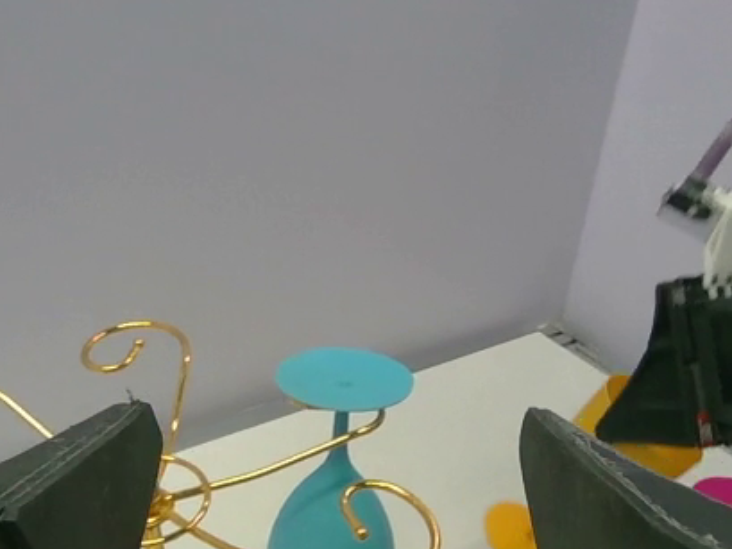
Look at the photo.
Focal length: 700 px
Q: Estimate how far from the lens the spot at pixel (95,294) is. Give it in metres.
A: 0.693
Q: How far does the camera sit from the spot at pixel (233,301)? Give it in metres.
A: 0.786
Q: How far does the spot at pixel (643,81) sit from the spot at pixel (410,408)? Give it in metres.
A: 0.532
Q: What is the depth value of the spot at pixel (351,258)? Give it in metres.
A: 0.854
